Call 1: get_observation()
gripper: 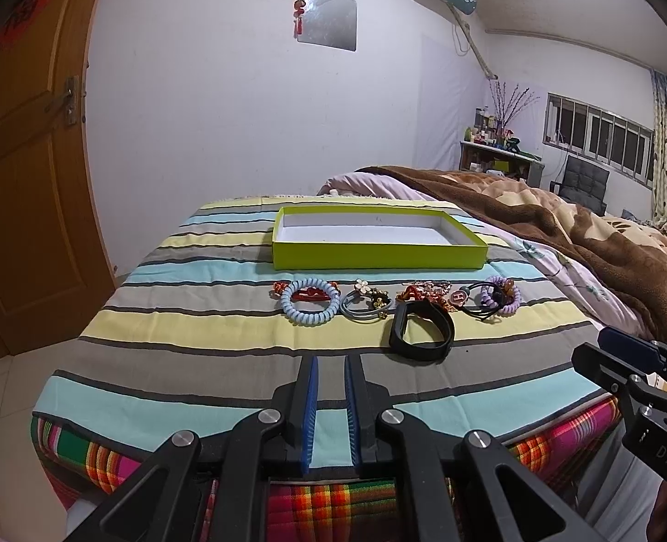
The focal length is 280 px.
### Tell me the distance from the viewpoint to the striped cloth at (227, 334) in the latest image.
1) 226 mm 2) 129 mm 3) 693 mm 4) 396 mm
1) 226 mm

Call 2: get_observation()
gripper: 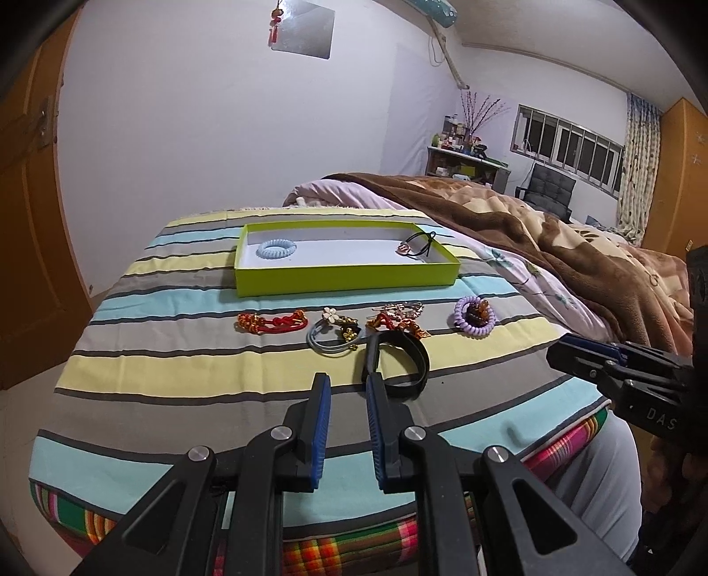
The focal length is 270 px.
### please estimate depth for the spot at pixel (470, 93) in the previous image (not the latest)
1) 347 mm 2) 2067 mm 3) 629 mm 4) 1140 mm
2) 2067 mm

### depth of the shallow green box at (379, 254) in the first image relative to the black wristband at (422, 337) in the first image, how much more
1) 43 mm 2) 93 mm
2) 93 mm

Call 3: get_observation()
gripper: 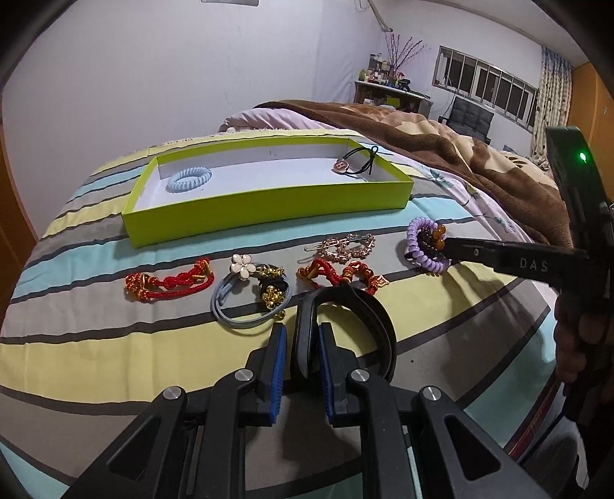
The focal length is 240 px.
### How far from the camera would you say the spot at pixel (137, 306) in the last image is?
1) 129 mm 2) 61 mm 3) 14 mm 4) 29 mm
1) 129 mm

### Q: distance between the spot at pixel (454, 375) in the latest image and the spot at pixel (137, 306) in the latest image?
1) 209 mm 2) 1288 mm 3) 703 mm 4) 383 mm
1) 209 mm

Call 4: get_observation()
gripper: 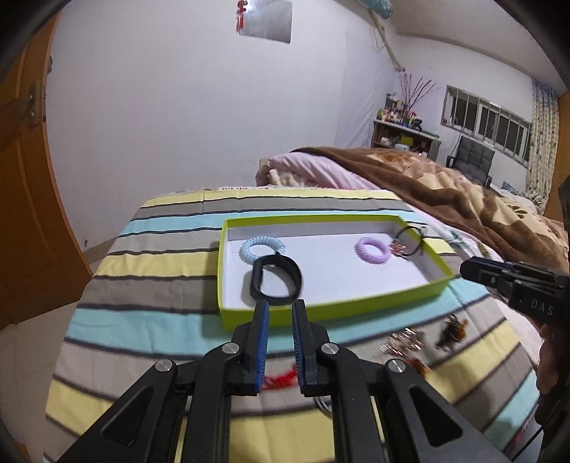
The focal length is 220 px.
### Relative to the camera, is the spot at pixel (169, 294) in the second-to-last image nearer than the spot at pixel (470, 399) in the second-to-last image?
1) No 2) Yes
1) No

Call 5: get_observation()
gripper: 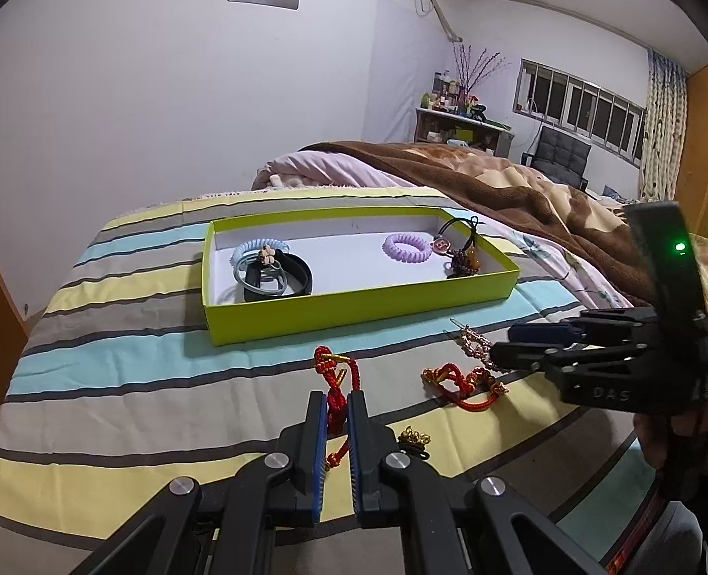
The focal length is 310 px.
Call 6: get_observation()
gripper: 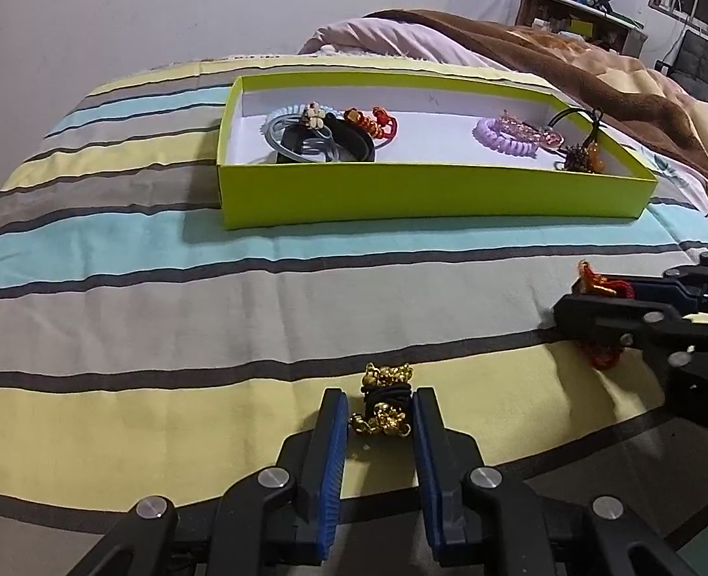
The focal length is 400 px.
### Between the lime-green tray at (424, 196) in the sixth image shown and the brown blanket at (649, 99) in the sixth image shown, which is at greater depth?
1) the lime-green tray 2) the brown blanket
2) the brown blanket

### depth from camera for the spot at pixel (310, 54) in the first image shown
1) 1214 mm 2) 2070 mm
1) 1214 mm

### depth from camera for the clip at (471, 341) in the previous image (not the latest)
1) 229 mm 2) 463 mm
1) 229 mm

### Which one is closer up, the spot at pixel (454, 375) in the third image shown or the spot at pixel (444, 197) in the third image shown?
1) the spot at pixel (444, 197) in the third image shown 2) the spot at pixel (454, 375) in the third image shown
2) the spot at pixel (454, 375) in the third image shown

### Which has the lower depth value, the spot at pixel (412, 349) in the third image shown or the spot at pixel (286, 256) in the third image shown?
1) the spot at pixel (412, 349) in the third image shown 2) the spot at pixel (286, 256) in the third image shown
1) the spot at pixel (412, 349) in the third image shown

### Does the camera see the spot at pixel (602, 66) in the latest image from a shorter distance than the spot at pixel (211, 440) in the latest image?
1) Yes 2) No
2) No

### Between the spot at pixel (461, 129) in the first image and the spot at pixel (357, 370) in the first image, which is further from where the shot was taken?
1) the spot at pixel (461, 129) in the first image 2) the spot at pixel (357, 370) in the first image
1) the spot at pixel (461, 129) in the first image

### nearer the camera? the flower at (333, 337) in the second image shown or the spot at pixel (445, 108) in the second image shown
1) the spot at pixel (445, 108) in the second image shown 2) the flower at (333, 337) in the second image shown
2) the flower at (333, 337) in the second image shown

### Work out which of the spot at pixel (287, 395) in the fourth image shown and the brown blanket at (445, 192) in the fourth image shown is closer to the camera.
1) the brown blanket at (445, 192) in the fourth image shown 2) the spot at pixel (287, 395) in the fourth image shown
2) the spot at pixel (287, 395) in the fourth image shown

